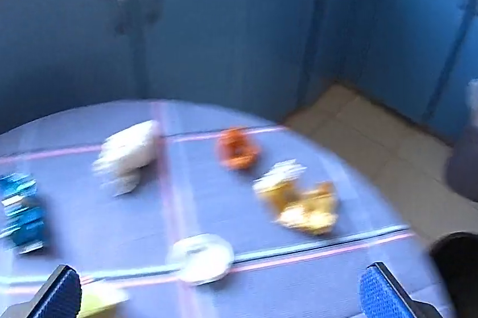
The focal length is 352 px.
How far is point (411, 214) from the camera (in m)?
1.067
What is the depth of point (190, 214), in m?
0.314
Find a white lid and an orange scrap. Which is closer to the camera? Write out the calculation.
White lid: at (203, 258), depth ≈ 28.1 cm
Orange scrap: at (238, 147), depth ≈ 36.0 cm
Comparison: 28.1 < 36.0
Closer to the camera: white lid
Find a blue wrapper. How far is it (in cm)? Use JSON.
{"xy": [22, 212], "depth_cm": 27.3}
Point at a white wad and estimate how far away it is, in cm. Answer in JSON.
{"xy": [130, 152], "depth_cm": 32.5}
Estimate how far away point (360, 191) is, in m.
0.339
